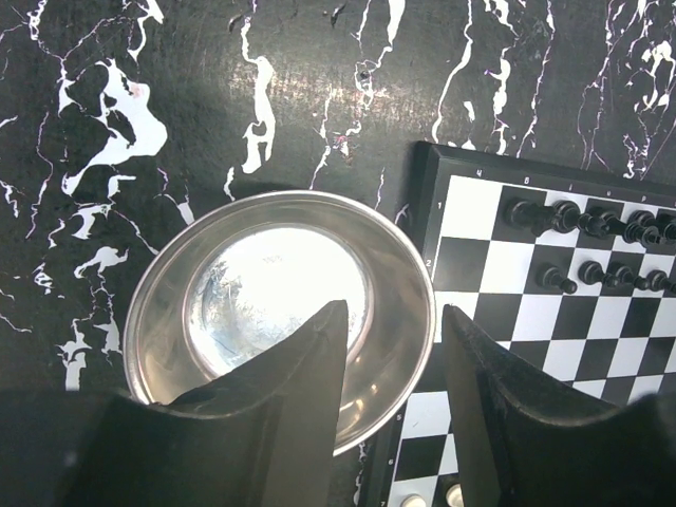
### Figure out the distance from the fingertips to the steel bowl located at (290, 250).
roughly 9.9 centimeters

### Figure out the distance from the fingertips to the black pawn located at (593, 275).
roughly 18.9 centimeters

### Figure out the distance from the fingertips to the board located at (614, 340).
roughly 23.8 centimeters

